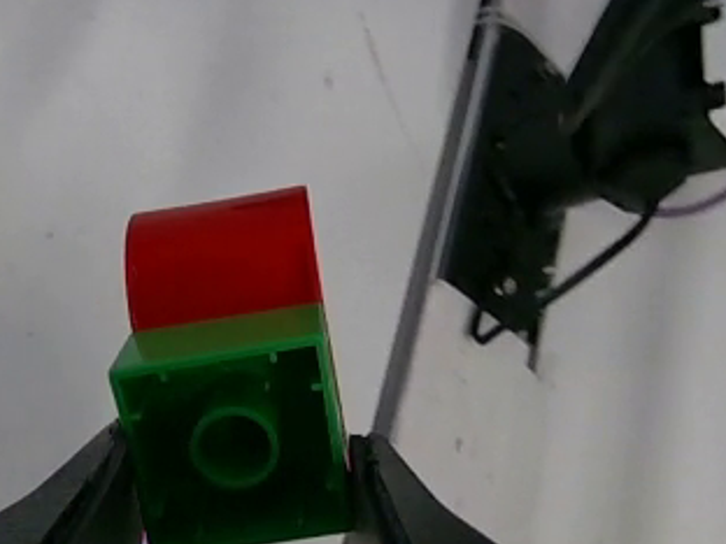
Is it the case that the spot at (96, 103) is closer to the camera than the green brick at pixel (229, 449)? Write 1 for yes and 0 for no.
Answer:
0
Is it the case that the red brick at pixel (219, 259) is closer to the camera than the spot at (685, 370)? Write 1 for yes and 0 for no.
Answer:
1
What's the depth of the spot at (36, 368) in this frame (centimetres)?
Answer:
The z-distance from the camera to the spot at (36, 368) is 35.3 cm.
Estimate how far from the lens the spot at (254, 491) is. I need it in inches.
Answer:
The spot at (254, 491) is at a depth of 5.3 in.
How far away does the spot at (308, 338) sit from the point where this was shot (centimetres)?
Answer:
In this image, the depth of the spot at (308, 338) is roughly 12.9 cm.
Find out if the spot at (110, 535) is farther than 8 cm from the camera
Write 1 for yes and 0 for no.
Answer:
1
